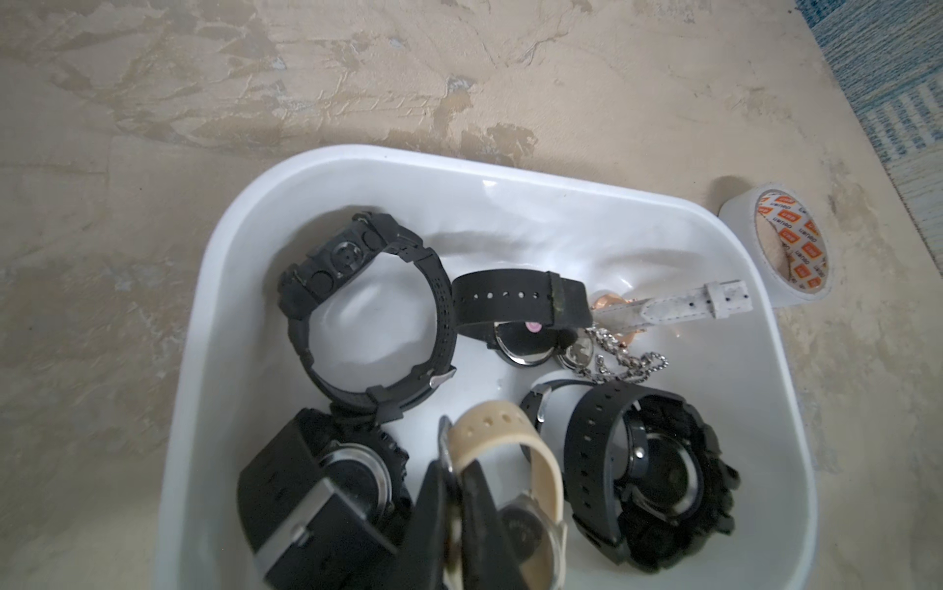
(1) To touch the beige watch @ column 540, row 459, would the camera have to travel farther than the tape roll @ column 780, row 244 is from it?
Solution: no
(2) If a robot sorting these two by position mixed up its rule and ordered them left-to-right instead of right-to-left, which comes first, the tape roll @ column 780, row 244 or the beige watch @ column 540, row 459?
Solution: the beige watch
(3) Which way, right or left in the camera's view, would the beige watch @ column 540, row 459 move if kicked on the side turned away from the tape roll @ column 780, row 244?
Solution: right
